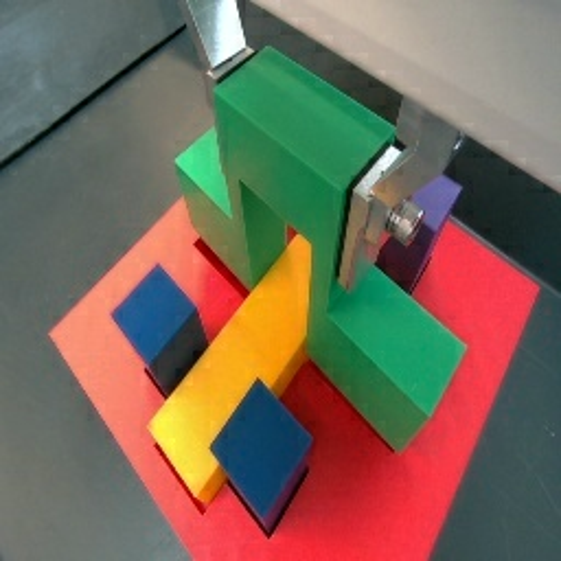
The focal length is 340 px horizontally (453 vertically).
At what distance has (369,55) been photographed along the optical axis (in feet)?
0.25

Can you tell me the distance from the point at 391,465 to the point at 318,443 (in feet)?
0.13

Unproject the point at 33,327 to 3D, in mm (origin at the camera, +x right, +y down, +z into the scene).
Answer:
(-200, 30, 282)

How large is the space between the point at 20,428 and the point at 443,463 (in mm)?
286

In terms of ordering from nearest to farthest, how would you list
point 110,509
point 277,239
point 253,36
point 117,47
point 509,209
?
point 277,239
point 110,509
point 509,209
point 117,47
point 253,36

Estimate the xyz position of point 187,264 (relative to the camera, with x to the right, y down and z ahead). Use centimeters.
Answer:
(-6.1, -0.8, 23.9)

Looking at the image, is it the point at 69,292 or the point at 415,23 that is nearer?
the point at 415,23

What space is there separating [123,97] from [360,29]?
1.300 feet

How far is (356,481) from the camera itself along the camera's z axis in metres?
0.18

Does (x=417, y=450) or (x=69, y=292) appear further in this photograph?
(x=69, y=292)

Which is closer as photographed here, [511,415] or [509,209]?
[511,415]

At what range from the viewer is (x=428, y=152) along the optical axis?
89 mm

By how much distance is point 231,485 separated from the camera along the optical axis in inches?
7.34

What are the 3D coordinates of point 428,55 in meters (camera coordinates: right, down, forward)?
(0.031, -0.033, 0.067)

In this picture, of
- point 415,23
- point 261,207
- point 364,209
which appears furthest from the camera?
point 261,207

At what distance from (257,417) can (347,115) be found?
0.314ft

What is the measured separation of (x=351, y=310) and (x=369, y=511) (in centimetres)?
8.5

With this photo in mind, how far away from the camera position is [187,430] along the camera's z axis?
0.17 metres

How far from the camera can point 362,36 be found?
0.08 meters

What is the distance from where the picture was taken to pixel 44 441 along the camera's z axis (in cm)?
24.5

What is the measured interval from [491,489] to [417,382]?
14.9 centimetres

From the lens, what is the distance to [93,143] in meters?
0.37

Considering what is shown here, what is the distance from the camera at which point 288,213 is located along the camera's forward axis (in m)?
0.13
